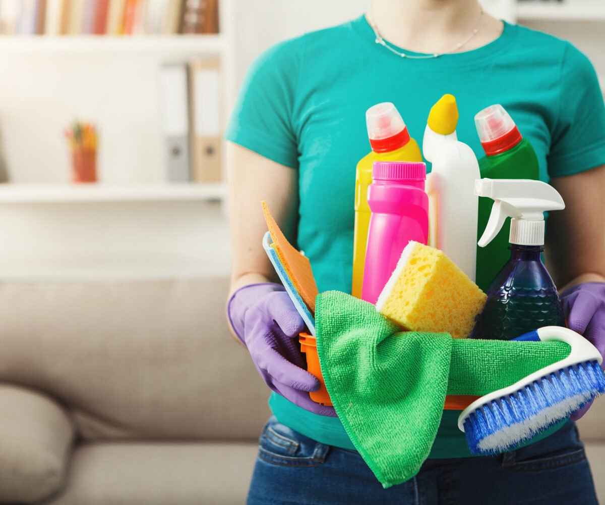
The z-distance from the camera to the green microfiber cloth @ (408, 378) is 39.3 in.
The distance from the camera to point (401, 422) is 38.4 in.
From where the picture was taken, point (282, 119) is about 49.6 in away.
